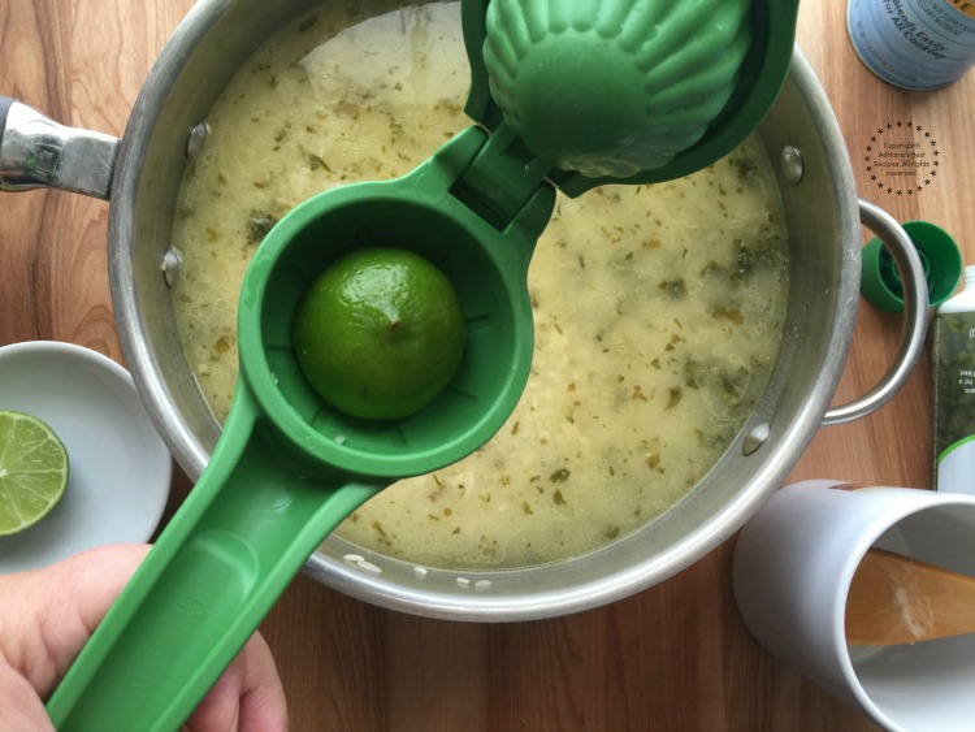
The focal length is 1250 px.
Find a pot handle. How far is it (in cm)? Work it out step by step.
Position in the image: (911, 316)
Endpoints: (875, 410), (896, 220)
Size in the image = sqrt((896 - 875)^2 + (410 - 220)^2) = 191 px
Real size ≈ 7.2 cm
Distance from the camera = focal length * real size / size in the image = 1250 * 7.2 / 191 = 47.1 cm
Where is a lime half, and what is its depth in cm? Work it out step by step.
Position in the image: (380, 333)
Endpoints: (342, 411), (419, 255)
Size in the image = sqrt((419 - 342)^2 + (411 - 255)^2) = 174 px
Real size ≈ 5.6 cm
Distance from the camera = focal length * real size / size in the image = 1250 * 5.6 / 174 = 40.2 cm
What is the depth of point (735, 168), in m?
0.524
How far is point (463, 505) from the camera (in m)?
0.506
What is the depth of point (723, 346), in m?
0.523
